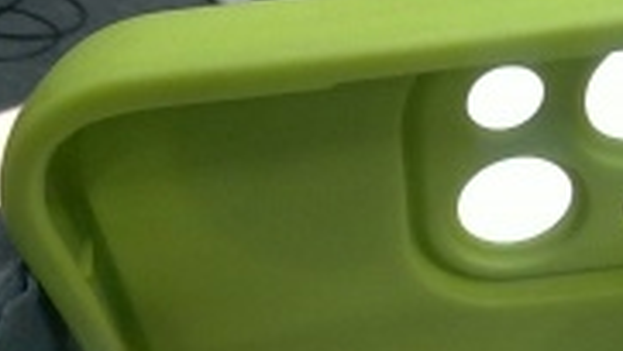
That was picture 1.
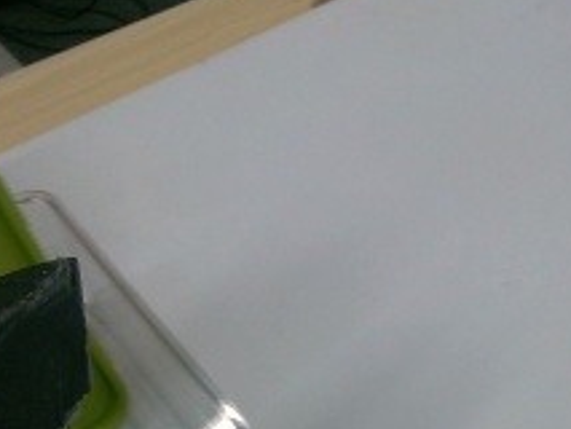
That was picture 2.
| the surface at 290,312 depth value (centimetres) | 27.1 |
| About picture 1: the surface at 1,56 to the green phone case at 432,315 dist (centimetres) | 167.9 |
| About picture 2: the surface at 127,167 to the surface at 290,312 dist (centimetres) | 13.1 |
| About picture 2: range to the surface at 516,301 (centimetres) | 27.6 |
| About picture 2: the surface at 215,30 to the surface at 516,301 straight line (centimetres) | 31.1 |
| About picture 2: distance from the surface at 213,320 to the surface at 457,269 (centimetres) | 12.3 |
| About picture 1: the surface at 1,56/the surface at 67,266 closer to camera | surface at 67,266 |
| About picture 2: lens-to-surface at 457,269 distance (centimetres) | 28.8 |
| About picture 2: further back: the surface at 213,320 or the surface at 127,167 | surface at 127,167 |
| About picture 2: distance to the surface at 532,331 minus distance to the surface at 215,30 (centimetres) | -19.7 |
